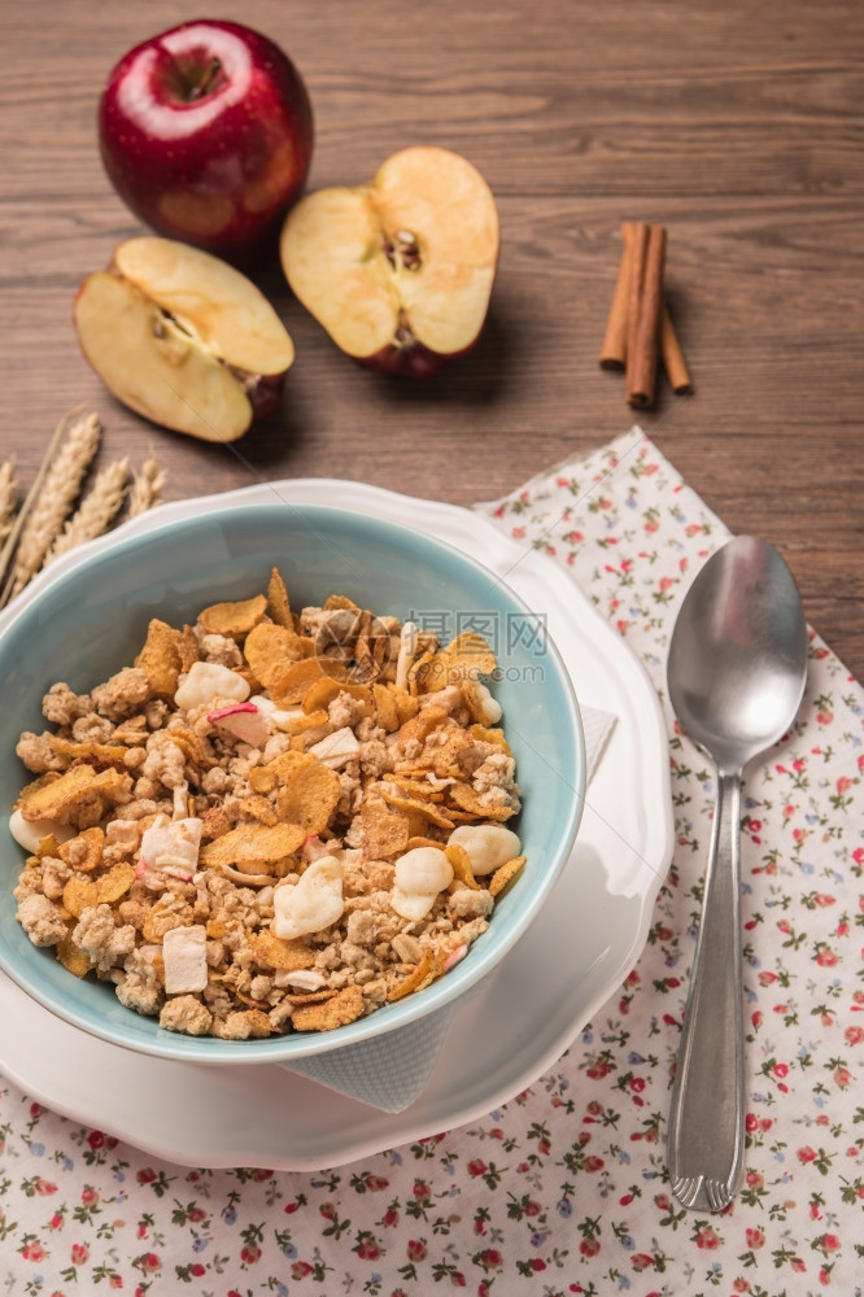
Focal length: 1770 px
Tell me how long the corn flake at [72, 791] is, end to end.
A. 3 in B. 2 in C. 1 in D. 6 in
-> C.
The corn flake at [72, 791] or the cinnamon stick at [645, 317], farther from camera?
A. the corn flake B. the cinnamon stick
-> B.
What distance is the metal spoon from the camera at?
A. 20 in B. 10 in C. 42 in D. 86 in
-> A.
